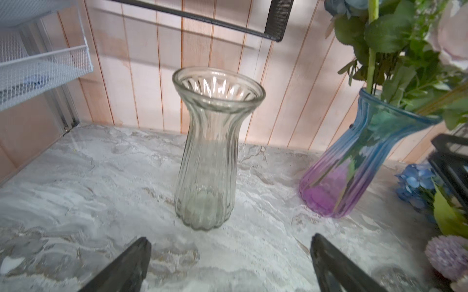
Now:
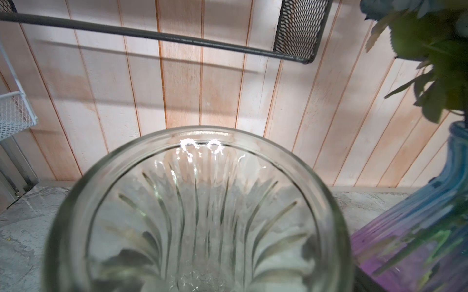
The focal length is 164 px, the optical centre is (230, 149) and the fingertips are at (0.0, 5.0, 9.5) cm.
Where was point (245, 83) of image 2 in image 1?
[244, 56]
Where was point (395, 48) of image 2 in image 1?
[338, 37]
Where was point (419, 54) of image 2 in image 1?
[351, 42]
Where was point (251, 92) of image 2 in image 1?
[248, 64]
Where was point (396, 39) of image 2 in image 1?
[338, 31]
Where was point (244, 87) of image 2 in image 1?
[242, 59]
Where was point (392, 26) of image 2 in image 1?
[336, 23]
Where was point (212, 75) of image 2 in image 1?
[219, 47]
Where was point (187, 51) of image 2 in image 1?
[202, 27]
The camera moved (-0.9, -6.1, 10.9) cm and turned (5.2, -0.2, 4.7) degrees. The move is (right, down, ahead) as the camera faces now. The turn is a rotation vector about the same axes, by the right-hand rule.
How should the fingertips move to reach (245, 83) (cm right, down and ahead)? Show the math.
Same point in image 1: (244, 56)
Lens distortion: small
Without the rotation = (244, 56) rotated by (-5.2, 0.2, -4.7) degrees = (237, 74)
Disparity in y = 74 − 83 = -9 px, too small to triangulate
Depth ≈ 29.6 cm
Right of the camera ≈ 2.8 cm
Down from the camera ≈ -11.1 cm
From the fingertips = (right, down, depth) − fingertips = (2.8, -11.1, 29.6) − (0.0, 5.0, 9.5) = (2.8, -16.1, 20.1) cm
If I closed now, would that point be between the fingertips? no
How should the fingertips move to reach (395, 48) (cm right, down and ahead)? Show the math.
Same point in image 1: (338, 37)
Lens distortion: small
Without the rotation = (338, 37) rotated by (-5.2, 0.2, -4.7) degrees = (324, 50)
Disparity in x = 324 − 395 = -71 px
Pixels from centre = 324 − 230 = 94 px
Depth = (focal length × move right − pixels from centre × move ahead) ÷ disparity = (164 × (-0.9) − 94 × 10.9) ÷ (-71) = (-147.6 − 1024.6) ÷ (-71) = -1172.2 ÷ (-71) = 16.5 cm
Right of the camera ≈ 16.7 cm
Down from the camera ≈ -9.6 cm
From the fingertips = (right, down, depth) − fingertips = (16.7, -9.6, 16.5) − (0.0, 5.0, 9.5) = (16.7, -14.6, 7.0) cm
If I closed now, would that point be between the fingertips? no
